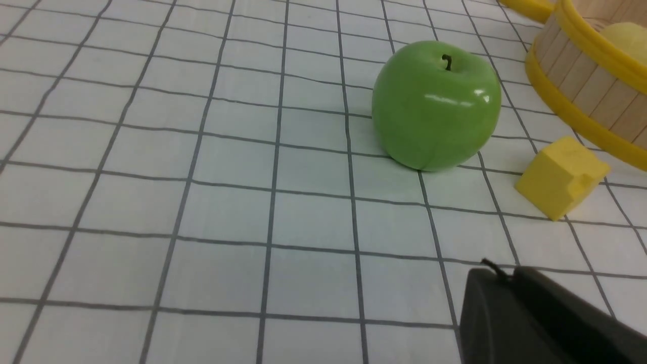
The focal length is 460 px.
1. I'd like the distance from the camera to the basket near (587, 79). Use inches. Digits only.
14.1
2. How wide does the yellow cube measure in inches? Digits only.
1.9
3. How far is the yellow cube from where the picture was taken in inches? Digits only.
11.0
